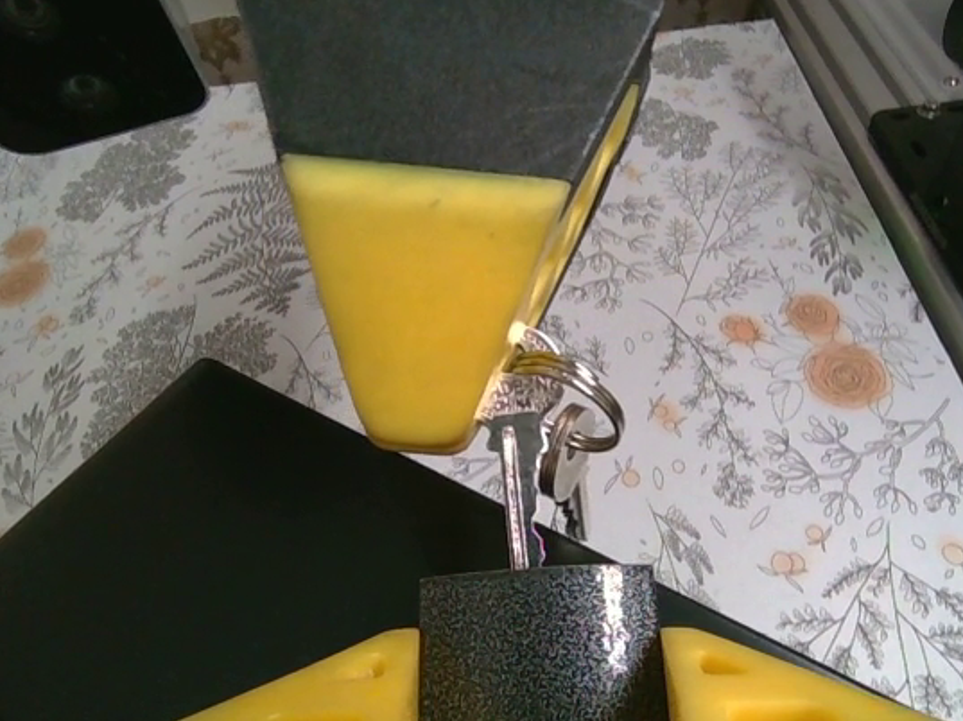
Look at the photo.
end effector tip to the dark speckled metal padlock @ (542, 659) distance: 0.9 cm
